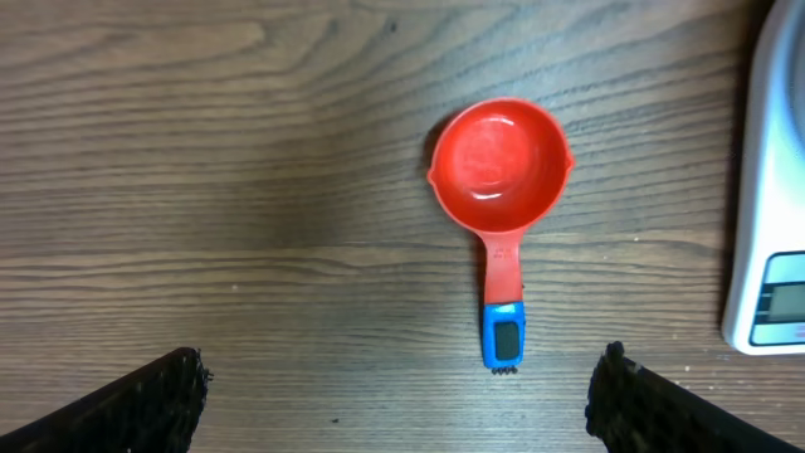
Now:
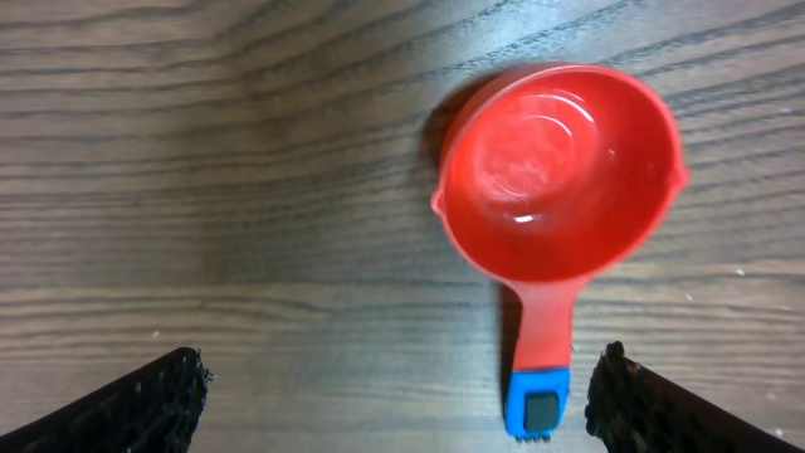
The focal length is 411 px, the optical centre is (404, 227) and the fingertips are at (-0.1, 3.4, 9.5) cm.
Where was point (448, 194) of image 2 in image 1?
[437, 173]
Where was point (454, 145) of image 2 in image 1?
[438, 145]
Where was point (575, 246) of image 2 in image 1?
[519, 209]
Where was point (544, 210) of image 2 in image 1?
[500, 191]
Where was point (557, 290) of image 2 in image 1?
[508, 237]
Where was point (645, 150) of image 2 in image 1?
[551, 148]
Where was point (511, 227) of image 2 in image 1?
[480, 200]
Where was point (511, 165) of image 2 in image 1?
[478, 163]
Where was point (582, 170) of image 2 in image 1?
[521, 165]
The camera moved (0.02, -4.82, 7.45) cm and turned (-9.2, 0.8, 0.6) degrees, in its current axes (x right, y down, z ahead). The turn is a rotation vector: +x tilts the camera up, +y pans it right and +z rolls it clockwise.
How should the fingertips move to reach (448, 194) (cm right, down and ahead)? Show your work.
Same point in image 1: (437, 173)
Lens distortion: small
Corrected for the turn = (437, 173) rotated by (9.2, -0.8, -0.6) degrees = (431, 104)
Shift in y = 104 - 194 = -90 px
Pixels from centre = 104 - 227 = -123 px
Depth = (focal length * move down - pixels from centre * move ahead) / shift = (411 * (-4.82) - (-123) * 7.45) / (-90) = (-1981.02 - (-916.35)) / (-90) = -1064.67 / (-90) = 11.8 cm
Right of the camera = (x - centre x) * depth / focal length = (448 - 404) * 11.8 / 411 = 1.3 cm
Down from the camera = (y - centre y) * depth / focal length = (194 - 227) * 11.8 / 411 = -0.9 cm
Offset = (right, down, depth) - fingertips = (1.3, -0.9, 11.8) - (-0.1, 3.4, 9.5) = (1.4, -4.3, 2.3) cm
Between the fingers? no
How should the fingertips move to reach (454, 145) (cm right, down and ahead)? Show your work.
Same point in image 1: (438, 145)
Lens distortion: small
Corrected for the turn = (438, 145) rotated by (9.2, -0.8, -0.6) degrees = (432, 73)
Shift in y = 73 - 145 = -72 px
Pixels from centre = 73 - 227 = -154 px
Depth = (focal length * move down - pixels from centre * move ahead) / shift = (411 * (-4.82) - (-154) * 7.45) / (-72) = (-1981.02 - (-1147.3)) / (-72) = -833.72 / (-72) = 11.6 cm
Right of the camera = (x - centre x) * depth / focal length = (454 - 404) * 11.6 / 411 = 1.4 cm
Down from the camera = (y - centre y) * depth / focal length = (145 - 227) * 11.6 / 411 = -2.3 cm
Offset = (right, down, depth) - fingertips = (1.4, -2.3, 11.6) - (-0.1, 3.4, 9.5) = (1.5, -5.7, 2.1) cm
Between the fingers? no
